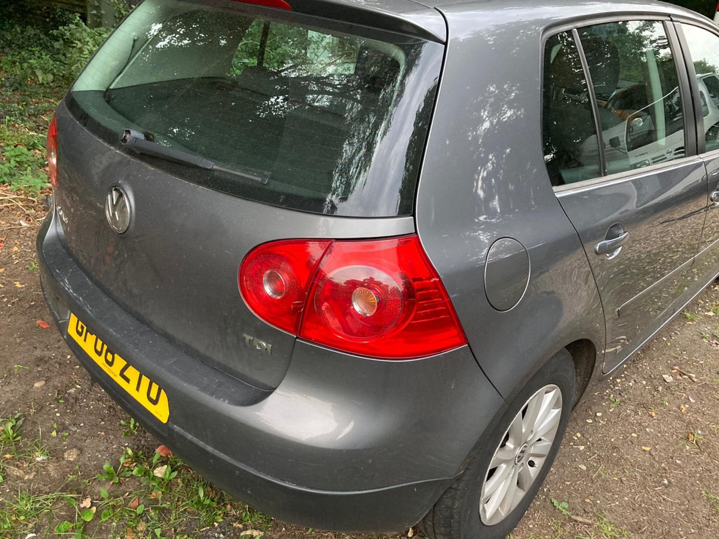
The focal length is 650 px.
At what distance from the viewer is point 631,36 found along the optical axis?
2313 mm

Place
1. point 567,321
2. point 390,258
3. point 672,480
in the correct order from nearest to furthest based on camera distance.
point 390,258, point 567,321, point 672,480

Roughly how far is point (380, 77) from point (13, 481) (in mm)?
1766

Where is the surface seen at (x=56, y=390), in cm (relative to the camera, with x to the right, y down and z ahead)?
(-120, 48, 257)

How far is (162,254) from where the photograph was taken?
5.47 ft

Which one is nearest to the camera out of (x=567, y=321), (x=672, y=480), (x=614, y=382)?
(x=567, y=321)

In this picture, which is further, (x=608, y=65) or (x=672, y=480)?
(x=672, y=480)

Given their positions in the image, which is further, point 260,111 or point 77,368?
point 77,368

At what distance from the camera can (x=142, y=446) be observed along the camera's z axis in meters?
2.36

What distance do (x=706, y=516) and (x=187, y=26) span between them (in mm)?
2488

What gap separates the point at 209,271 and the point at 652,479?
198cm

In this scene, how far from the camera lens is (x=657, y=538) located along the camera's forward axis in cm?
228

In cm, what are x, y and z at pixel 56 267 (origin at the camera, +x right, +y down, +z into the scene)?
(-97, 0, 208)

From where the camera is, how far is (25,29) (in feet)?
27.0

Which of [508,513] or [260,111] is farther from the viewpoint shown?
[508,513]

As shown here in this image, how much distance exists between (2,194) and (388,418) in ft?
11.9

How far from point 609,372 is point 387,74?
156 cm

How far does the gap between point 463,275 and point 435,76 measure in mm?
479

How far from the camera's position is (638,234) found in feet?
7.23

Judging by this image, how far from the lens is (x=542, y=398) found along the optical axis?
6.69ft

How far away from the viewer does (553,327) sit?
1829 mm

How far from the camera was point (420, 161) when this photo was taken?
4.91ft

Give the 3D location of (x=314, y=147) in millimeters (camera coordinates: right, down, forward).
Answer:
(-108, -293, 1563)
